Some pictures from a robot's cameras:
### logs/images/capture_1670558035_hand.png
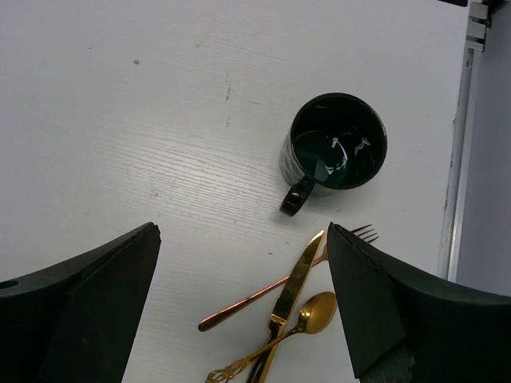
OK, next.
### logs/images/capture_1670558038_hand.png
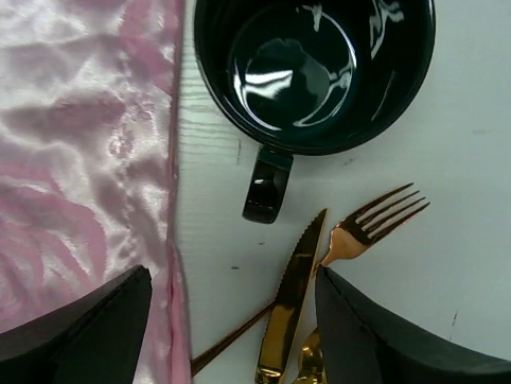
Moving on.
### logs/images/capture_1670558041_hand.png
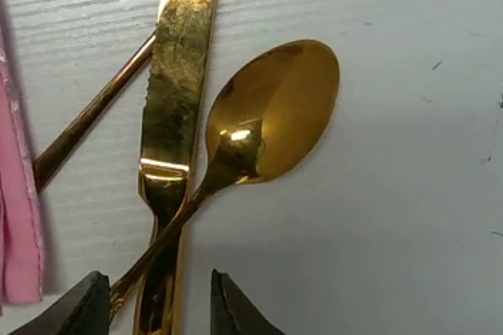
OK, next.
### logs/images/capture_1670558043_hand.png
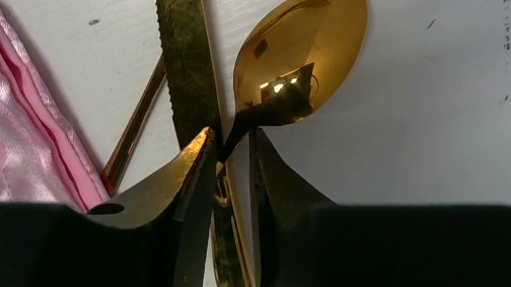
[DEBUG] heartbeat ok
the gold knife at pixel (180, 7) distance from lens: 13.7 centimeters
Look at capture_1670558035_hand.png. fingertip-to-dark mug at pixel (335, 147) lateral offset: right by 9.6 centimeters
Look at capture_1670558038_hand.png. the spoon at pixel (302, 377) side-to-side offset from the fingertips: right by 4.0 centimeters
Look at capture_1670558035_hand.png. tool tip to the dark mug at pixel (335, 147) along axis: 18.8 centimeters
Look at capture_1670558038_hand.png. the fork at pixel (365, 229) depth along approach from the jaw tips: 7.6 centimeters
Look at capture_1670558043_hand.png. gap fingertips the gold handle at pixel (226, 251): 5.4 centimeters
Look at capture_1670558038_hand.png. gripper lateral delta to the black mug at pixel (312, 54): right by 4.1 centimeters
